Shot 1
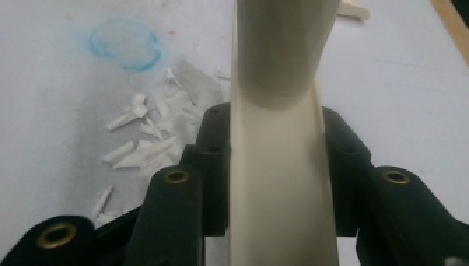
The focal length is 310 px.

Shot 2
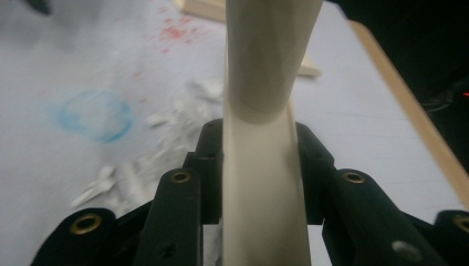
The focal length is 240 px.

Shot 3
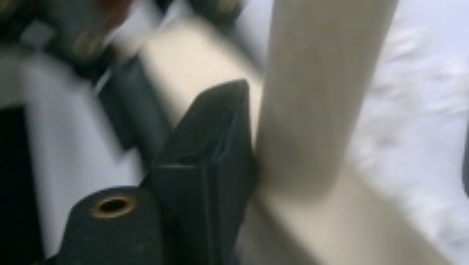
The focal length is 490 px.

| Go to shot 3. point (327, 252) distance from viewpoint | 82 millimetres |
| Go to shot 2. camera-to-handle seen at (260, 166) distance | 85 millimetres |
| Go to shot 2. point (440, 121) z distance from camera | 1478 millimetres |
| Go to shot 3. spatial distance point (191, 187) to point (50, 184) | 203 millimetres |
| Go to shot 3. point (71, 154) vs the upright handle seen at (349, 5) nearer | The upright handle seen at (349, 5) |
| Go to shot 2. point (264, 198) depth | 78 millimetres |
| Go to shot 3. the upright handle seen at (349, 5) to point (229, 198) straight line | 35 millimetres |
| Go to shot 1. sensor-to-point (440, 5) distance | 426 millimetres |
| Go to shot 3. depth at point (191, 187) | 72 millimetres |
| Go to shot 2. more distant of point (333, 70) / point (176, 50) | Point (333, 70) |
